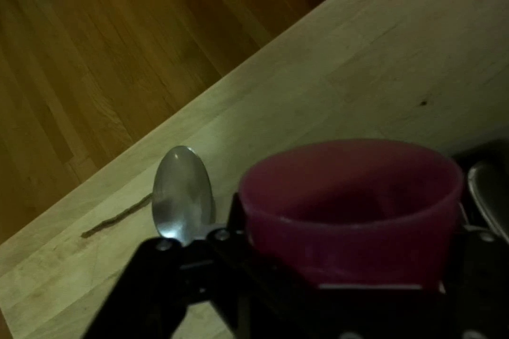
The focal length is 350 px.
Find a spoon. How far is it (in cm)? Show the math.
Position in the image: (182, 199)
Edges: (151, 201), (211, 190)
Size in pixels = sqrt((211 - 151)^2 + (201 - 190)^2) = 61 px
Actual size ≈ 3.9 cm
Distance = focal length * actual size / size in pixels = 350 * 3.9 / 61 = 22.4 cm
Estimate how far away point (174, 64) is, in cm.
127.7
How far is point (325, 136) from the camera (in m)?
0.22
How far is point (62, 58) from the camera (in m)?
1.40
